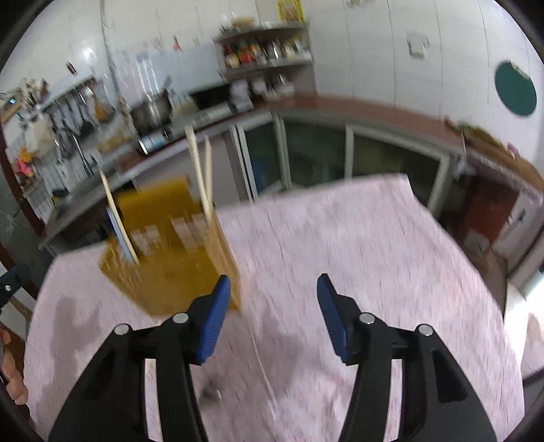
point [223, 74] vs point [307, 228] nearer camera: point [307, 228]
point [354, 211]/point [341, 72] closer to camera: point [354, 211]
distance camera to point [364, 244]: 30.8 cm
point [289, 62] depth value: 121.6 cm
point [380, 128] depth from viewpoint: 77.5 cm
